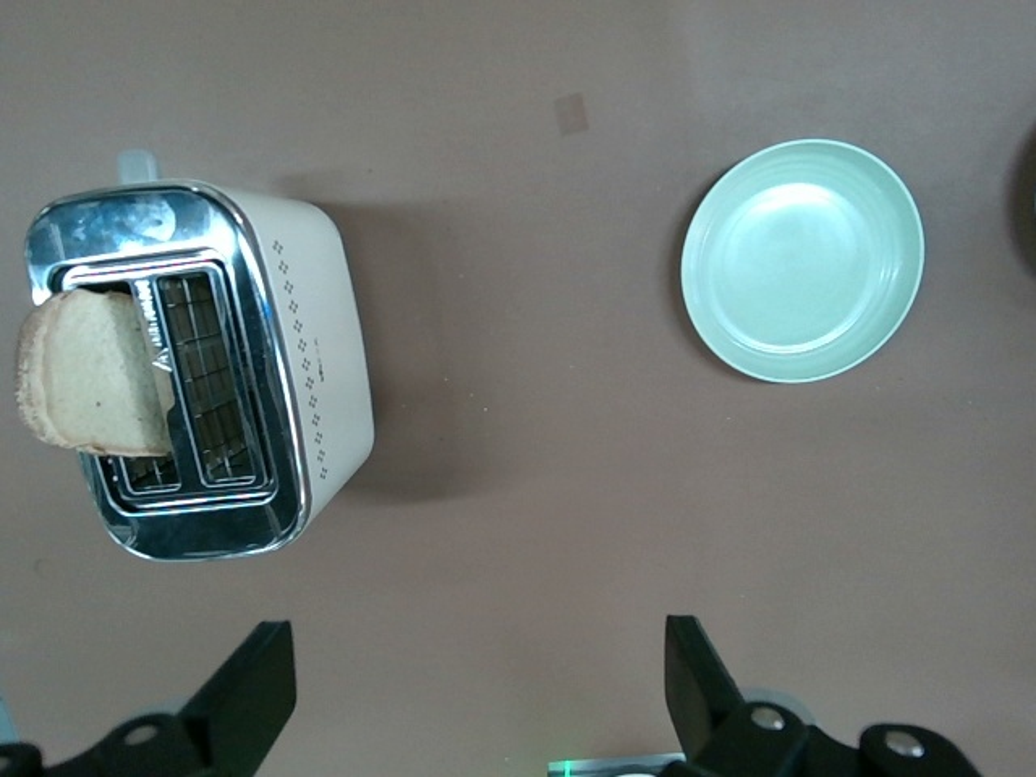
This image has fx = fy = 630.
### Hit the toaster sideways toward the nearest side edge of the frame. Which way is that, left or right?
left

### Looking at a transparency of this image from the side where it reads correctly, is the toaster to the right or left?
left

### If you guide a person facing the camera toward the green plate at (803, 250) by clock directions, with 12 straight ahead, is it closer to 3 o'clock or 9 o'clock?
9 o'clock

